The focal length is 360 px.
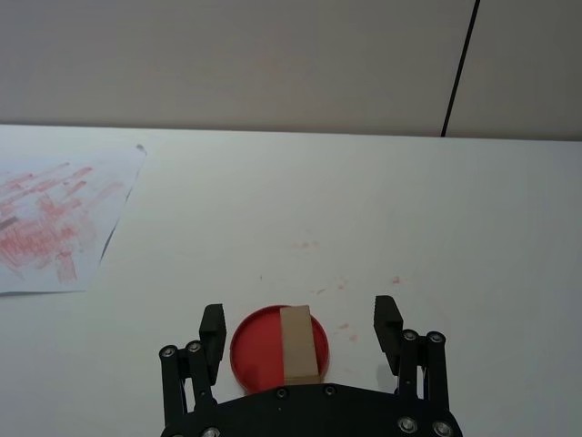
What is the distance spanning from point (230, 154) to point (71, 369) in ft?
0.859

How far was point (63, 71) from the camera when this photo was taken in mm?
431

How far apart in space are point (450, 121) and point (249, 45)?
0.801 ft

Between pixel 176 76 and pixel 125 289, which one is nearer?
pixel 125 289

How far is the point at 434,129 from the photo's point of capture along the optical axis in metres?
0.426

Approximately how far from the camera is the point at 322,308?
0.867ft

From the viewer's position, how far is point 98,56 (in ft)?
1.356

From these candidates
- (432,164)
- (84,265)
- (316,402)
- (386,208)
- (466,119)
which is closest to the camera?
(316,402)

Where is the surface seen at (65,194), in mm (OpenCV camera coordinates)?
(-237, -26, 375)

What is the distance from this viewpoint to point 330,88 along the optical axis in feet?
1.335

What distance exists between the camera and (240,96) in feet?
1.407

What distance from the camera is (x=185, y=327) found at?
25.7 cm

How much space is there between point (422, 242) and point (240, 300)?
16.1cm

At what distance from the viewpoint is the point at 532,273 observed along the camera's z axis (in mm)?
278

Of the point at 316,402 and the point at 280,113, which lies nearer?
the point at 316,402

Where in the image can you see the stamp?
(300, 342)

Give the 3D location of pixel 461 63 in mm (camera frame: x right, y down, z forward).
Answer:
(178, -161, 367)

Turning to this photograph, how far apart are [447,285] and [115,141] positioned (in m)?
0.407
